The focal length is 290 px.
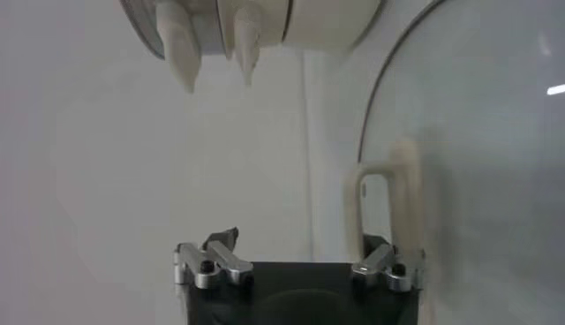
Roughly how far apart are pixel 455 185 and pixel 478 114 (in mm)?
48

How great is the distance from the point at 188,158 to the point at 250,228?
18.9 cm

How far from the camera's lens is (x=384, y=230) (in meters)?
0.289

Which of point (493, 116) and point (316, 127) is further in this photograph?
point (316, 127)

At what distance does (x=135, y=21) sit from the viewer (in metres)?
0.237

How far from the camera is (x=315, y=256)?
583 mm

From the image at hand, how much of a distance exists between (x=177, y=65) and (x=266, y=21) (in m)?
0.087

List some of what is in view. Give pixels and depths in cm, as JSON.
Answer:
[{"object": "handle", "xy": [380, 203], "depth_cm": 29.3}]

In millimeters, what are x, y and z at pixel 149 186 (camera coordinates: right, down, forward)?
(-269, 46, 579)

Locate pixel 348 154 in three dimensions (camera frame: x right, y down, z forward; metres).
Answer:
(0.084, -0.013, 0.378)

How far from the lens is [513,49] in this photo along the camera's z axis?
0.143 meters

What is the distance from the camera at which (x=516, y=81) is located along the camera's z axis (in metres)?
0.143

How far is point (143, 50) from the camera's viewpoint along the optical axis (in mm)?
577

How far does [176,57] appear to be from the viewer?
24.2cm

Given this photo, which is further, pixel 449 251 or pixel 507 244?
pixel 449 251

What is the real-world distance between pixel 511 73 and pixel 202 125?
52.6 cm

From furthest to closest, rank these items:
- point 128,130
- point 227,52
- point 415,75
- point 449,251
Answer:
point 128,130, point 227,52, point 415,75, point 449,251

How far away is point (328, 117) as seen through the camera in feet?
1.473
